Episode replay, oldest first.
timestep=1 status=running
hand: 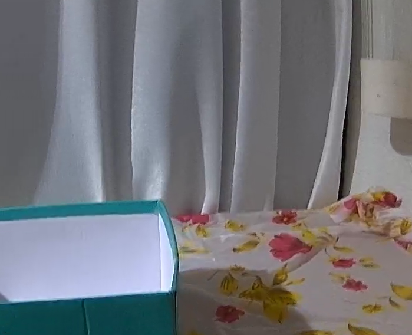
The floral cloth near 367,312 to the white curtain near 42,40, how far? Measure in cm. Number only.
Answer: 54.2
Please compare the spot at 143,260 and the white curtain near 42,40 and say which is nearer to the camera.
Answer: spot at 143,260
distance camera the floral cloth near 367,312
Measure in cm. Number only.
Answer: 42.3
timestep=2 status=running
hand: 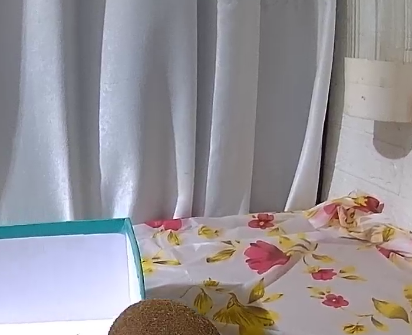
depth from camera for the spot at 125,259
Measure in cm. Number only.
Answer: 40.3
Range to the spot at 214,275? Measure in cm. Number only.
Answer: 51.7
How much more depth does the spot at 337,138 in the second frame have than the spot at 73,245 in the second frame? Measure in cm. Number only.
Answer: 33.7
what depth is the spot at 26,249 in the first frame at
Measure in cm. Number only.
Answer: 42.5
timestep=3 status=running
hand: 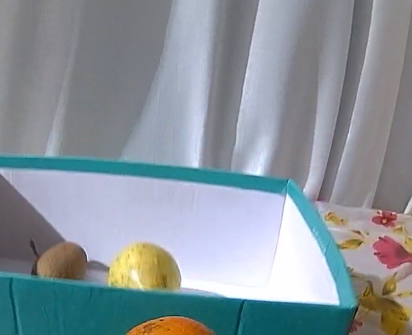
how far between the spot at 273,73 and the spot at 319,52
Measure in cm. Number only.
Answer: 7.2
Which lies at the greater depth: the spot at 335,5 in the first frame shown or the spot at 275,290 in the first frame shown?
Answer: spot at 335,5 in the first frame shown
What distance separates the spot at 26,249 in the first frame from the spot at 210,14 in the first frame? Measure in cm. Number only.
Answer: 41.5
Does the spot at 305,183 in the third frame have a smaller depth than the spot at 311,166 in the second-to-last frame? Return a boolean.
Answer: True
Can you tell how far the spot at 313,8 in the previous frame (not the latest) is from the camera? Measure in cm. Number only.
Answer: 67.0
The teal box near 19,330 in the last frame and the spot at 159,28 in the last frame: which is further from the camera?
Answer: spot at 159,28 in the last frame
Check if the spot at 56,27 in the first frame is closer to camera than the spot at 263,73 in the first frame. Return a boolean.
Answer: True
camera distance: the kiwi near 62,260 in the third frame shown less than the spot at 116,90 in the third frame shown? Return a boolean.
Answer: True
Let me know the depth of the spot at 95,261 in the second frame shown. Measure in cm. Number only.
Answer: 39.8
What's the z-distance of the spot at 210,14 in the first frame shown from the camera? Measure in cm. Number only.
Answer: 62.3
